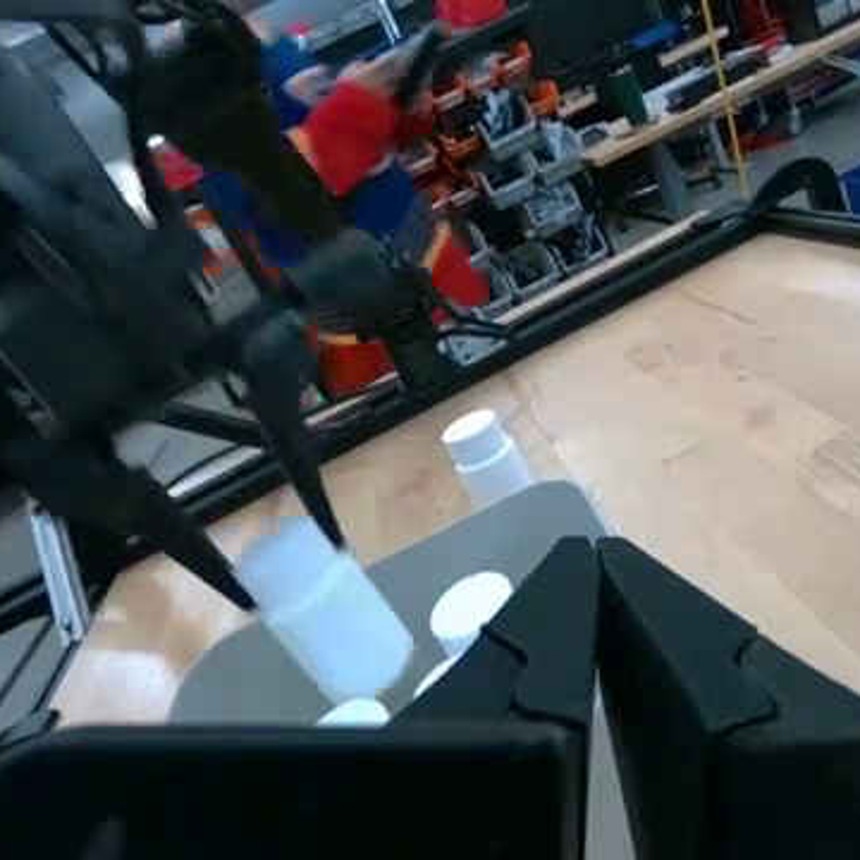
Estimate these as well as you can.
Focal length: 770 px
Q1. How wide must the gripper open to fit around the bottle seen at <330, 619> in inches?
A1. About 1.5 in

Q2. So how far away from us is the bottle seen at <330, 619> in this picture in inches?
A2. About 11.2 in

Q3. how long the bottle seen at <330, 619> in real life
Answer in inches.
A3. About 3.0 in

